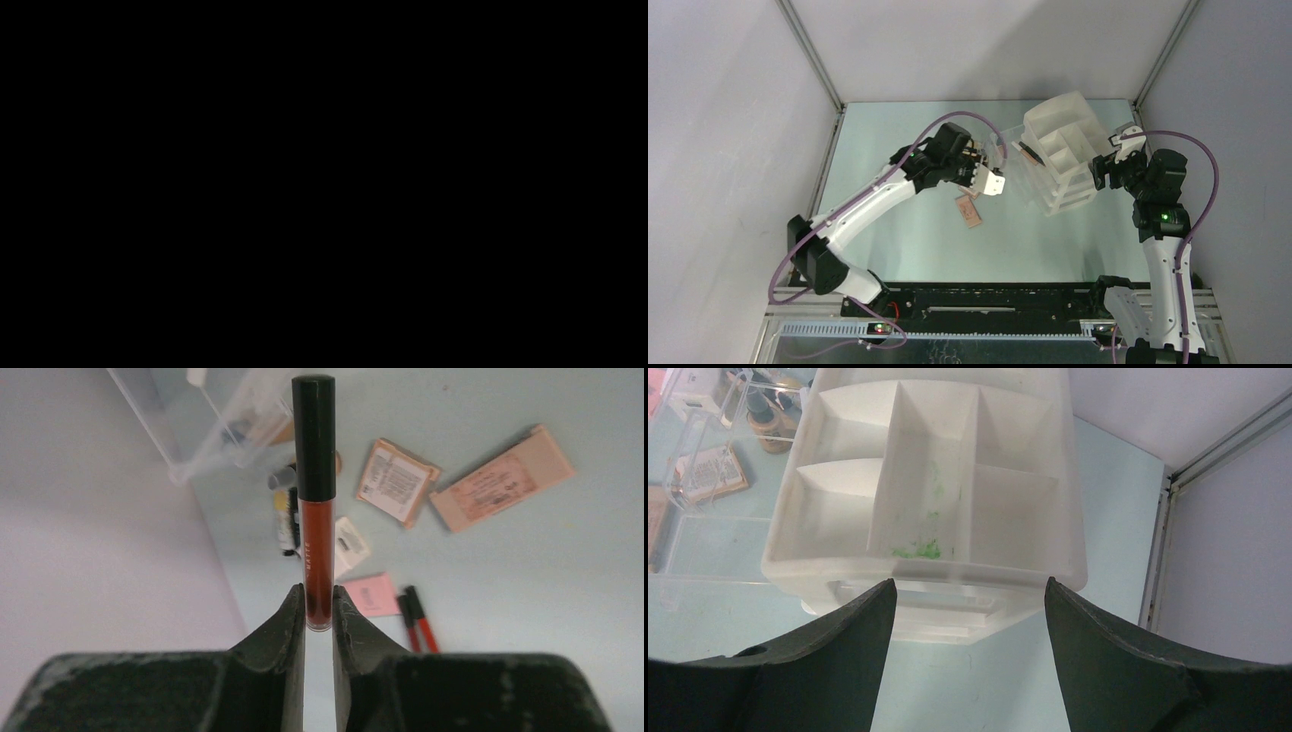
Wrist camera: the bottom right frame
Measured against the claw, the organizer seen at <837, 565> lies left.
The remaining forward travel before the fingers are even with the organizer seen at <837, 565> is 13 mm.
